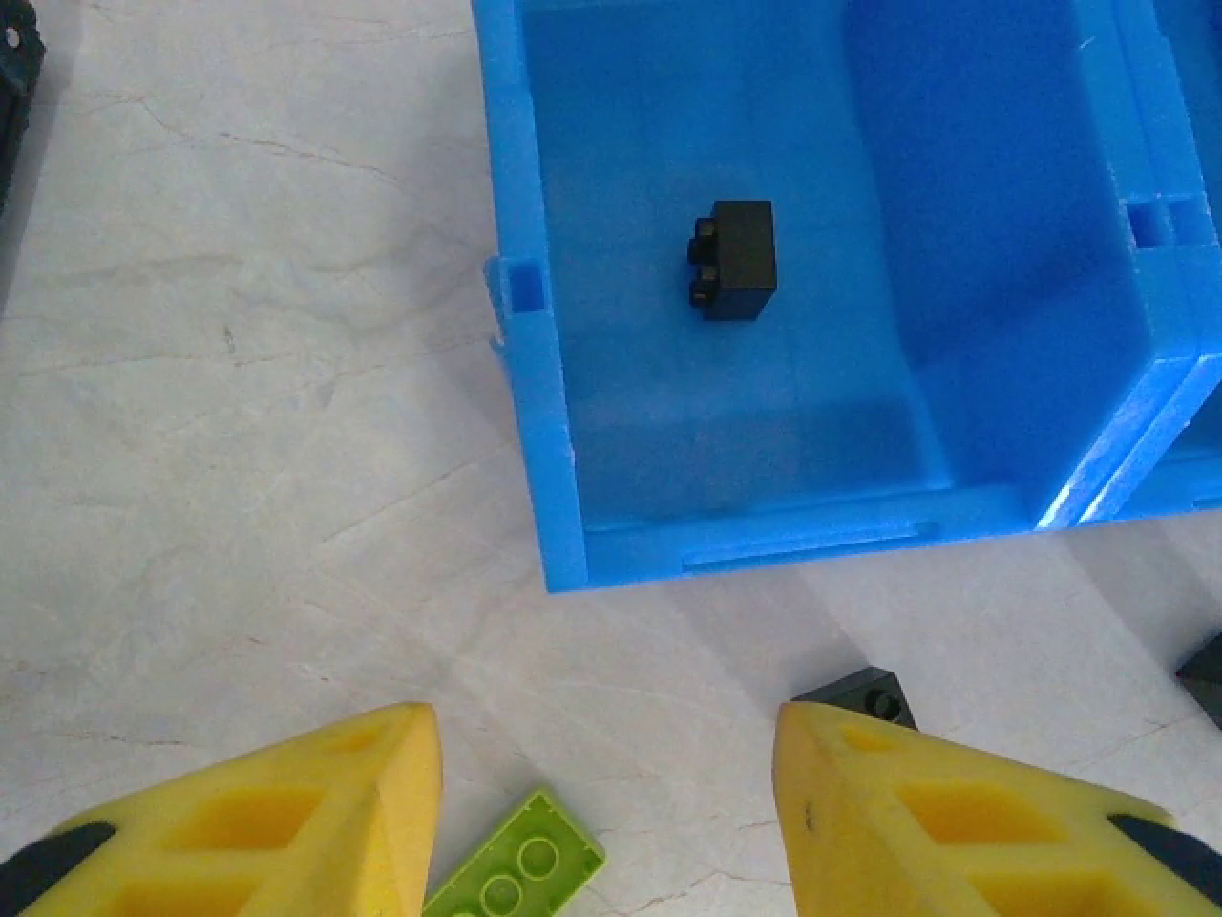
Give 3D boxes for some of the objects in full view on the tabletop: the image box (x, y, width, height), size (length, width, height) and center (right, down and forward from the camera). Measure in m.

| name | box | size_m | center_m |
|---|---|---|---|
| black plastic part | [687, 201, 90, 120] | [0.034, 0.026, 0.035] | [0.040, -0.066, 0.265] |

